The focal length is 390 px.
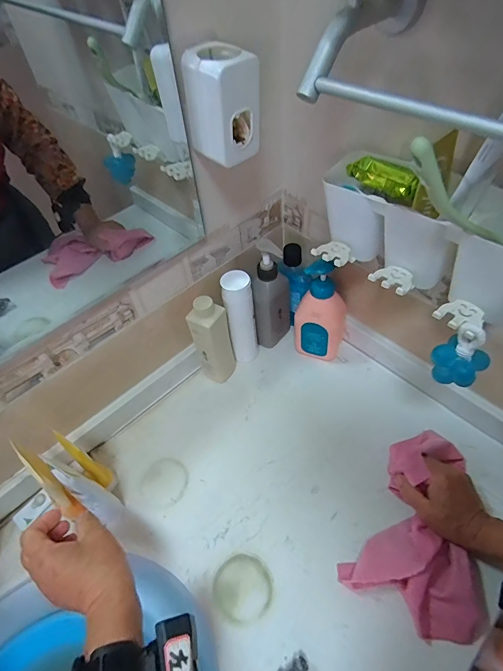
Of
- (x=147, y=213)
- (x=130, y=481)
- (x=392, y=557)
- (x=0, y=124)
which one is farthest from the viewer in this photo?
(x=147, y=213)

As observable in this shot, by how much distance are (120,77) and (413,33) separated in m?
0.643

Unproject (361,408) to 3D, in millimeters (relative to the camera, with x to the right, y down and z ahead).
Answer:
(184, 122, 658)

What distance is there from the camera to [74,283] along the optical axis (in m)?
0.872

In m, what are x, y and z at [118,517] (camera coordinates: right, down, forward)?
(-0.191, 0.261, 0.565)

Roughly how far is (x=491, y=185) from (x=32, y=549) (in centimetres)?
57.9

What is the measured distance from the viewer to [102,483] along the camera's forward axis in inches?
21.45

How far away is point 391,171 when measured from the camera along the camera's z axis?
1.381 feet

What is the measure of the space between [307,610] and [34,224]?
3.492 ft

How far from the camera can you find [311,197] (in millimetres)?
609

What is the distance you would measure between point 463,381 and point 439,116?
27.8 centimetres

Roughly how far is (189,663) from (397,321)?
50.8cm

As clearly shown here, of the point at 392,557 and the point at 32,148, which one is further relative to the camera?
the point at 32,148

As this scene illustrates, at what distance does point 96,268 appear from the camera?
0.899 m

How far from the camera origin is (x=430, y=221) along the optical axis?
39.9 cm

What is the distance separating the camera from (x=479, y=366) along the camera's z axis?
436 millimetres

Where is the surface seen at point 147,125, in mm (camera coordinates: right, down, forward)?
(-183, -371, 695)

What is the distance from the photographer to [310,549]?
1.715 ft

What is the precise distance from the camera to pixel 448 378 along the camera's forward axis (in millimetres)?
445

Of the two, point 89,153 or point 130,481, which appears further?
point 89,153

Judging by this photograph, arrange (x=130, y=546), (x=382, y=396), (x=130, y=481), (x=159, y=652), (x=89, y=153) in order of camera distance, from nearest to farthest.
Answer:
(x=159, y=652) < (x=130, y=546) < (x=130, y=481) < (x=382, y=396) < (x=89, y=153)

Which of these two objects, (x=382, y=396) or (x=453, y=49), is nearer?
(x=453, y=49)

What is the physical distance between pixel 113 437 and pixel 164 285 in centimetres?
27.4
